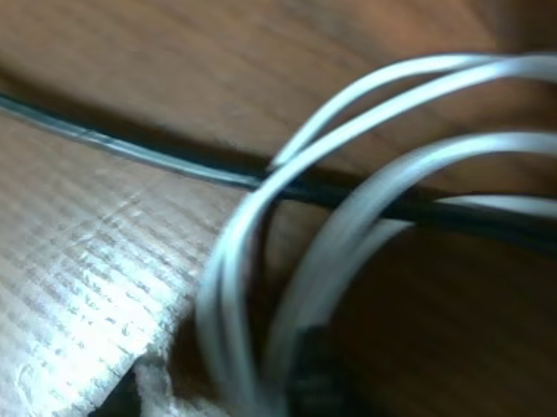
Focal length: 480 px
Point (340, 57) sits 9 centimetres from the camera.
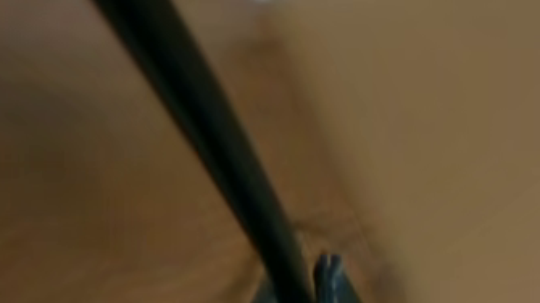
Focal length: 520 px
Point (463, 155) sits 43 centimetres from the camera.
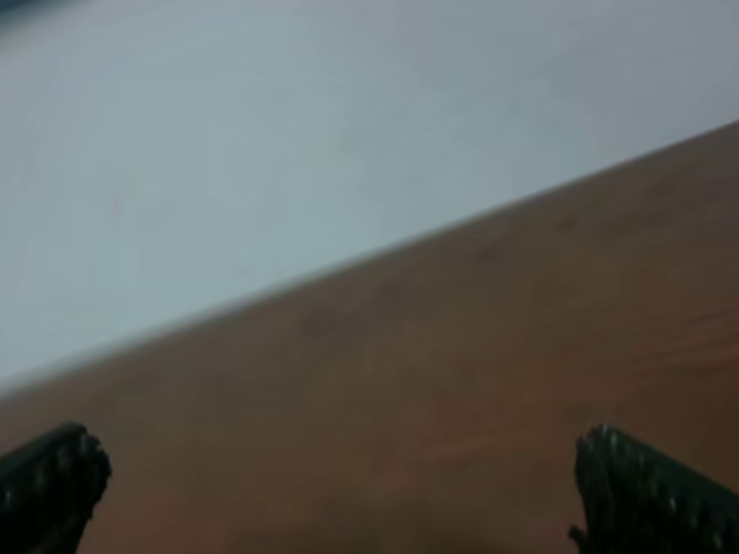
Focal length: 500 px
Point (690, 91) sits 62 centimetres from the camera.
